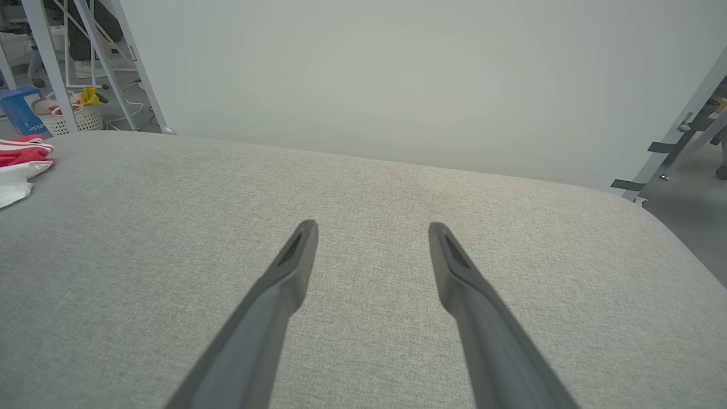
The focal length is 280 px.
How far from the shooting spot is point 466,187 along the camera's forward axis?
1.314 feet

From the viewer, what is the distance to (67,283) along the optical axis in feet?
0.786

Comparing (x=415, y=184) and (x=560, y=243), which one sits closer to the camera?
(x=560, y=243)

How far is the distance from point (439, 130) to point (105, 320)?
0.593 meters

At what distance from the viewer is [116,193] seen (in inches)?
13.32

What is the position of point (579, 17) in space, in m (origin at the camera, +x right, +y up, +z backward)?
(0.349, 0.299, -0.430)

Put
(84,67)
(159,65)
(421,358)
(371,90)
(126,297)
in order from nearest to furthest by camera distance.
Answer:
(421,358) → (126,297) → (371,90) → (159,65) → (84,67)

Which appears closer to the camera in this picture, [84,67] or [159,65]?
[159,65]

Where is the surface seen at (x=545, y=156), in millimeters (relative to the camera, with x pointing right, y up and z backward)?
(385, 99, -579)

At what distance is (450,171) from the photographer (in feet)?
1.475

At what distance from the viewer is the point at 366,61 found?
551 millimetres

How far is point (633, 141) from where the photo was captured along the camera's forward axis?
1.711 ft

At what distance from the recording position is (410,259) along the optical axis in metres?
0.277

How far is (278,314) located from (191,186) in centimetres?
34.8

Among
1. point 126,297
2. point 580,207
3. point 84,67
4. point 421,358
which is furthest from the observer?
point 84,67

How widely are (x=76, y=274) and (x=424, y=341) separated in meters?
0.319

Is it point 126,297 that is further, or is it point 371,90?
point 371,90

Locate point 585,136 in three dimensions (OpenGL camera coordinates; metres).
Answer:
(0.442, 0.132, -0.538)

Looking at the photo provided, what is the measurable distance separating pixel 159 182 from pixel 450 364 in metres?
0.397

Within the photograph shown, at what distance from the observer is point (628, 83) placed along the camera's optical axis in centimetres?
46.6

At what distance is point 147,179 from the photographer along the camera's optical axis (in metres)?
0.365

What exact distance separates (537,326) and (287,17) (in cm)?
63.2

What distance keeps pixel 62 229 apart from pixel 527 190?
58.5 cm
